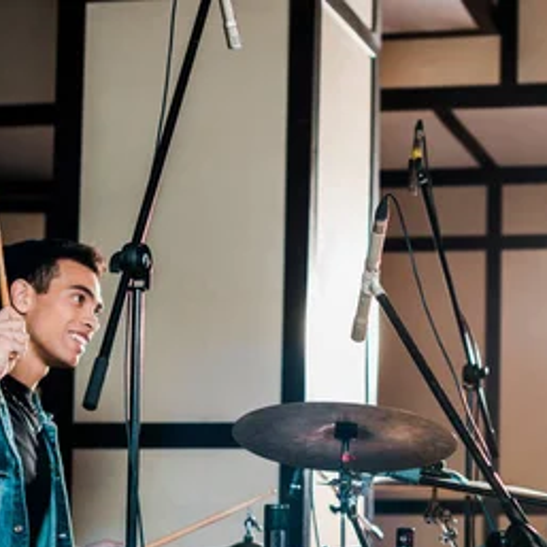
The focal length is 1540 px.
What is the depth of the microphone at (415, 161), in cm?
361.1
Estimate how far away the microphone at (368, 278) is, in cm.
330.2
